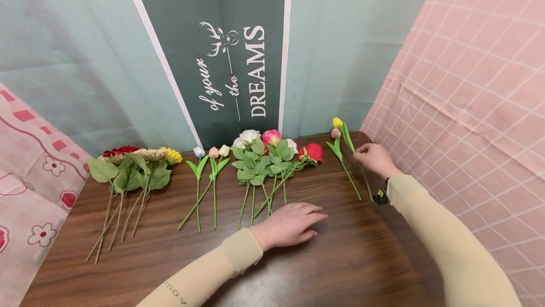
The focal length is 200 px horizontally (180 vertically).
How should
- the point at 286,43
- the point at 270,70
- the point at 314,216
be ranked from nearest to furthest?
1. the point at 314,216
2. the point at 286,43
3. the point at 270,70

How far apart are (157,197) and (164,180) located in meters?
0.057

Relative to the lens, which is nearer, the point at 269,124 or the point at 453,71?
the point at 453,71

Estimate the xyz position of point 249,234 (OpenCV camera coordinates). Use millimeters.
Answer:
(-46, 177, 385)

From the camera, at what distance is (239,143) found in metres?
0.672

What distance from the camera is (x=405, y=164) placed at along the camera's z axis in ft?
2.128

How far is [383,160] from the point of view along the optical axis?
50.5cm

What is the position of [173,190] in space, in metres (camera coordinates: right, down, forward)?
(-0.301, 0.123, 0.590)

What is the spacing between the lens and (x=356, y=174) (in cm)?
65.4

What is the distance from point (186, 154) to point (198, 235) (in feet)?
1.085

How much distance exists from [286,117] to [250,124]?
12.9cm

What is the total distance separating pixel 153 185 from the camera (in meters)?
0.563

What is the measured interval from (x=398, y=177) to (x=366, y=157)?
10.3 centimetres

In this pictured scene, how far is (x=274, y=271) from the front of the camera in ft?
1.455

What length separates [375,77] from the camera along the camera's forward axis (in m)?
0.628

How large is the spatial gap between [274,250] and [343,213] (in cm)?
21.8

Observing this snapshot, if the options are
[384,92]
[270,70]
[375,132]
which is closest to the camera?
[270,70]

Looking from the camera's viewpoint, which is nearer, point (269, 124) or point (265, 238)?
point (265, 238)

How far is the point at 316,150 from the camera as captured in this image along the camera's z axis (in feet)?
2.168

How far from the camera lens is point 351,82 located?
631 millimetres

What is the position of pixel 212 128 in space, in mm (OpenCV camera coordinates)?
(-209, -96, 678)

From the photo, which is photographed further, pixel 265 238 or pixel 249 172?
pixel 249 172

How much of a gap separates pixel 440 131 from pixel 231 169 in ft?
1.950
